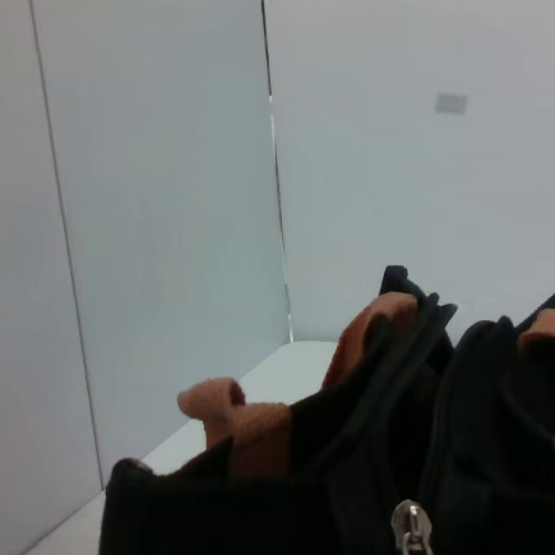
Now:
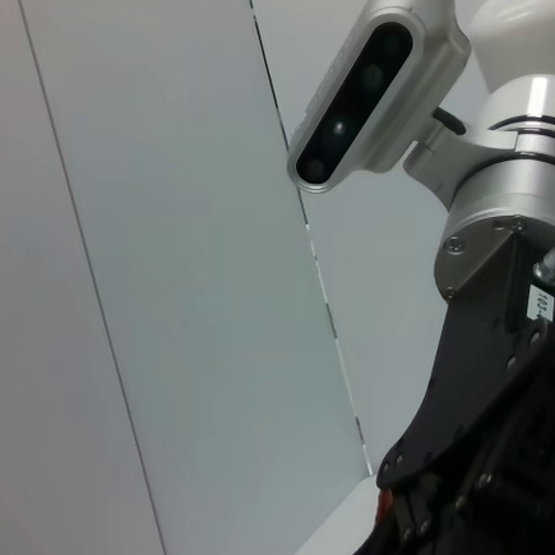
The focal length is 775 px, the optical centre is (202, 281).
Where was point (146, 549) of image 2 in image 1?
[69, 375]
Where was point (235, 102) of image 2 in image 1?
out of view
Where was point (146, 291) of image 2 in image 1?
[98, 117]
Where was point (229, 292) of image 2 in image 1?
[182, 136]
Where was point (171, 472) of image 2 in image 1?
[102, 306]
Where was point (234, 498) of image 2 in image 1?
[160, 341]
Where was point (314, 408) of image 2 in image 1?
[249, 269]
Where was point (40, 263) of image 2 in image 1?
out of view
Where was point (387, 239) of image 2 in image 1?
[348, 107]
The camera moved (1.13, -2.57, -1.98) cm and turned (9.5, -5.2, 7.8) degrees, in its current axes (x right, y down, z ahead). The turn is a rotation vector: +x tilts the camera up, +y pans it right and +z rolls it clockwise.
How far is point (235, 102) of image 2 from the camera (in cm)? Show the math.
Same point in image 1: out of view, so can't triangulate
Depth by eye ≈ 82.9 cm
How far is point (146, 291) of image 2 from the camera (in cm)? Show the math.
Same point in image 1: (98, 117)
Lens distortion: small
Corrected for the turn = (98, 117) rotated by (-9.5, 5.2, -7.8) degrees = (158, 259)
Disparity in y = 259 - 291 = -32 px
Pixels from centre = 259 - 281 = -22 px
Depth = (focal length * move down - pixels from centre * move ahead) / disparity = (775 * (-2.57) - (-22) * (-1.98)) / (-32) = (-1991.75 - 43.56) / (-32) = -2035.31 / (-32) = 63.6 cm
